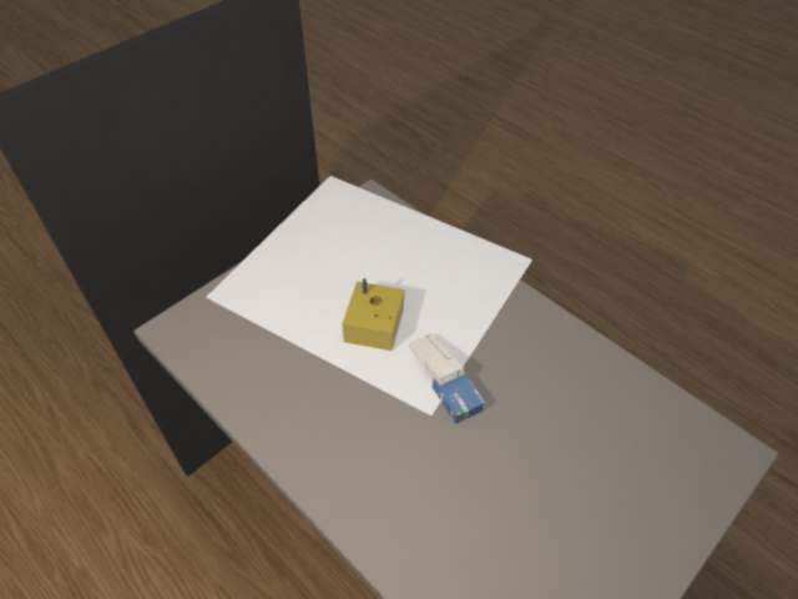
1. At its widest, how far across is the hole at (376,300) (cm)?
2.3 cm.
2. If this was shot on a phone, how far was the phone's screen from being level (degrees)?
39°.
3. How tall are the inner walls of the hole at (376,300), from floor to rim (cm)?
1.8 cm.
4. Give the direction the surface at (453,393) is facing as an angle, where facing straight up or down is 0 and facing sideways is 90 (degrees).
1°.
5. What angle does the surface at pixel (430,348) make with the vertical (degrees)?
73°.
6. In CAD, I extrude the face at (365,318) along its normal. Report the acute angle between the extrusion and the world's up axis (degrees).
0°.
